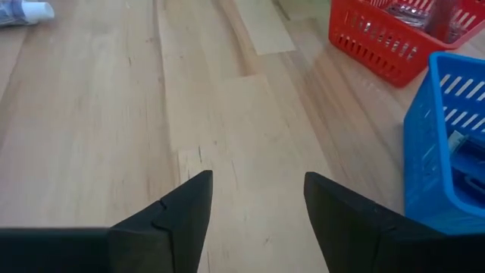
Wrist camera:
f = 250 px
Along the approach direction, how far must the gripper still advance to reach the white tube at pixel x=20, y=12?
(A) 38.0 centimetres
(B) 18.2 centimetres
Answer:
(B) 18.2 centimetres
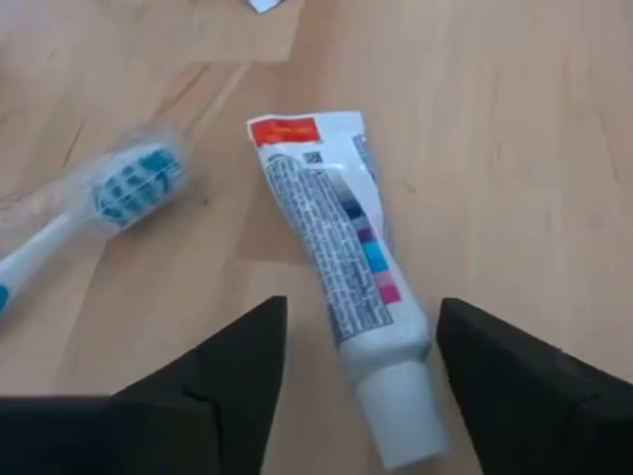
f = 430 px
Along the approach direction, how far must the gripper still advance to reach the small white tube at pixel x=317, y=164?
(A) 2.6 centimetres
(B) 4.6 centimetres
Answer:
(A) 2.6 centimetres
